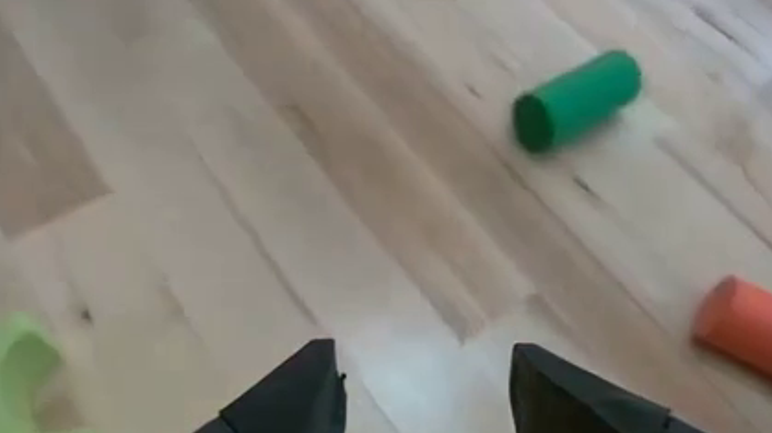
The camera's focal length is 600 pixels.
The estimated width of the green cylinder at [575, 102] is 2.8 cm.
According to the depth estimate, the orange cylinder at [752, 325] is 23.6 cm from the camera.
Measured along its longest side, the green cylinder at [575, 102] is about 6.8 cm.
